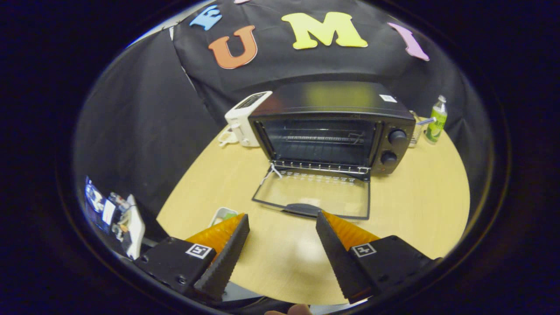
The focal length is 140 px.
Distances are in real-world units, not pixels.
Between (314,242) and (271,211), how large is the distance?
132 millimetres

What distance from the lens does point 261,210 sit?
0.326 m

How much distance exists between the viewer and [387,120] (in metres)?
0.183

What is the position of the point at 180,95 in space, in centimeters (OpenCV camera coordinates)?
(-68.8, -48.7, 63.6)

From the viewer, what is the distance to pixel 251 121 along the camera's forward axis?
11.70 inches

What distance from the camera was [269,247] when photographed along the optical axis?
24.4 cm

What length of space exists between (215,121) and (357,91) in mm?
944

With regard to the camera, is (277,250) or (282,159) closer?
(277,250)

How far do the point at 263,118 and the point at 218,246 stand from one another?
0.881 ft

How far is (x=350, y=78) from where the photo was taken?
0.485m

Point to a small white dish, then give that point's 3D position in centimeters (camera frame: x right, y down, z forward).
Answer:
(222, 215), at (-15.4, 16.0, 30.2)

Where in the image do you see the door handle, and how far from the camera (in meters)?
(304, 209), 0.283 meters

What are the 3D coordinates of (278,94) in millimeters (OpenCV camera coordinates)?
(-14, -206, 351)

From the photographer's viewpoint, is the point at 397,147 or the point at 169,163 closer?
the point at 397,147

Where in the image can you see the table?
(429,205)

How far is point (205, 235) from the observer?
0.279 feet

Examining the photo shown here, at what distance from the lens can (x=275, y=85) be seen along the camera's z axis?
61.9 centimetres

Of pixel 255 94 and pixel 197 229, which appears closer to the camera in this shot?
pixel 197 229

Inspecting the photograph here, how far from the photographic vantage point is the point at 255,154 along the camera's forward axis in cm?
49.7

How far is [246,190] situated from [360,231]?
0.339 meters
